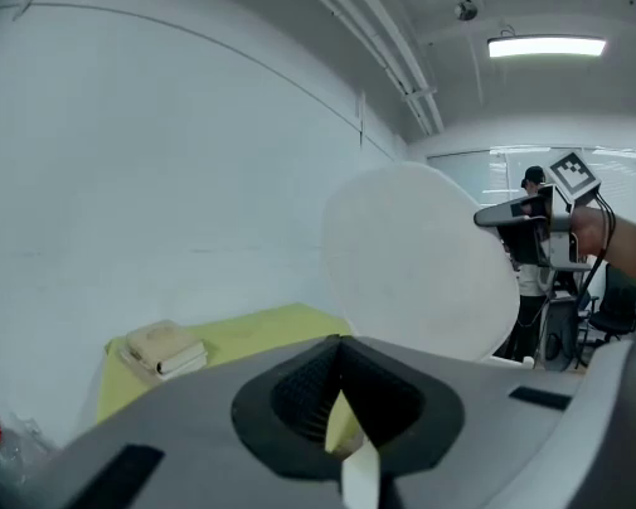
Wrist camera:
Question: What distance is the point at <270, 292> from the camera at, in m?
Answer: roughly 1.121 m

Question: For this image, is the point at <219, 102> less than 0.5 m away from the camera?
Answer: no

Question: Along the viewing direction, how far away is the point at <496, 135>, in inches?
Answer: roughly 65.1 in

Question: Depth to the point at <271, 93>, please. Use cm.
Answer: roughly 94.8 cm

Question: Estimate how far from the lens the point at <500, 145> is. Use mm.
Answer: roughly 1648 mm

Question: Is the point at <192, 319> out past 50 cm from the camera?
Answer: yes

